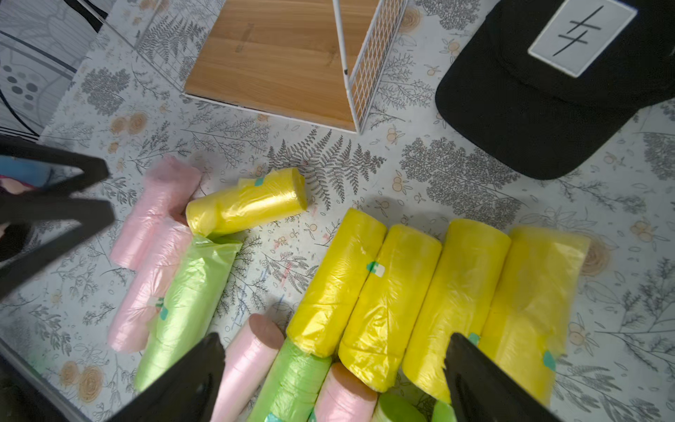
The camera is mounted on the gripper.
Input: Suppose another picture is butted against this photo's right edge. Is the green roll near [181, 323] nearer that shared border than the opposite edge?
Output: No.
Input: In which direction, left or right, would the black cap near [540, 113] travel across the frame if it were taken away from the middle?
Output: Right.
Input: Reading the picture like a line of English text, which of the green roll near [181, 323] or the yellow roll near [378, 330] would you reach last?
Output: The yellow roll.
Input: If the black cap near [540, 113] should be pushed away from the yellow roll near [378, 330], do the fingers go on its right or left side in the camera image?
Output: Left.
